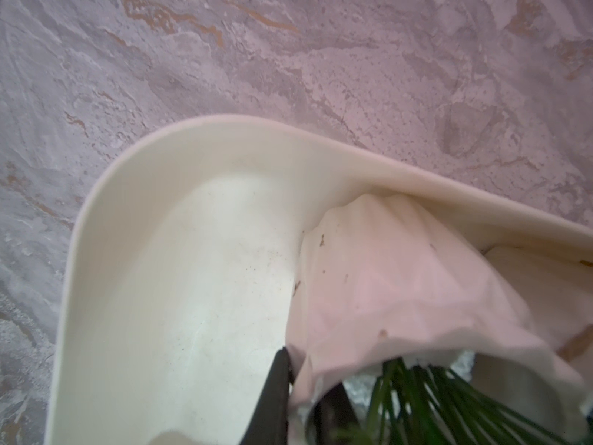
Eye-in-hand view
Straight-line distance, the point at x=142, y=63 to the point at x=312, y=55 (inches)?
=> Around 3.6 inches, point to point.
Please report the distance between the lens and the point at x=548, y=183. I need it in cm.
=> About 14.9 centimeters from the camera.
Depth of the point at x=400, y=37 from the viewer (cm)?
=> 13.4 centimeters from the camera.
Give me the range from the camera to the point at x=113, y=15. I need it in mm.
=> Looks like 131 millimeters.
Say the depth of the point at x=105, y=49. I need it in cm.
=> 13.4 centimeters.
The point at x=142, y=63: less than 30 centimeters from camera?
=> yes
